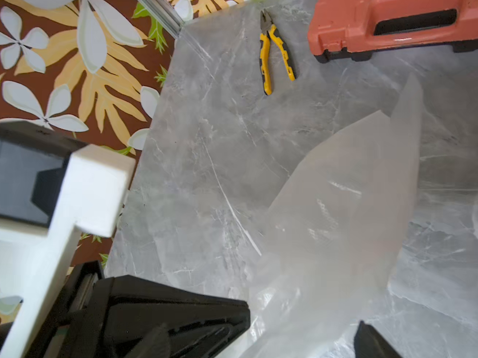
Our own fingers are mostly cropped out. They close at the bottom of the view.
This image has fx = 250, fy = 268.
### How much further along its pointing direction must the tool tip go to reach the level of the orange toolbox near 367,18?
Around 0.318 m

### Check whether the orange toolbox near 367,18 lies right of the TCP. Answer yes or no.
Yes

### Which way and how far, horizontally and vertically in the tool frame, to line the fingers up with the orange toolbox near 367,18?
0.140 m right, 0.145 m up

